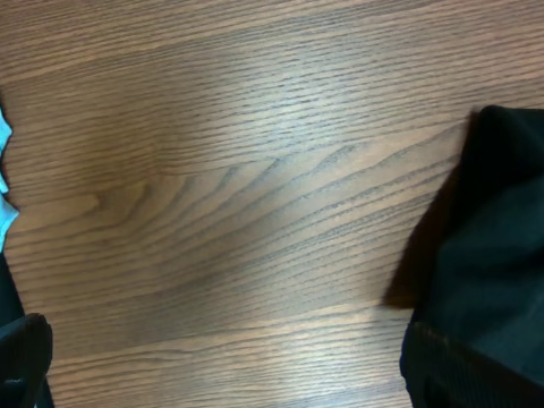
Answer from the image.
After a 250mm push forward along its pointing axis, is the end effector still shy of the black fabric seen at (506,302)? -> No.
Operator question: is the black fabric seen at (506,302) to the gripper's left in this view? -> No.
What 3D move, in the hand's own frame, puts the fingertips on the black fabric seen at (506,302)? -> Right 177mm, down 86mm, forward 111mm.
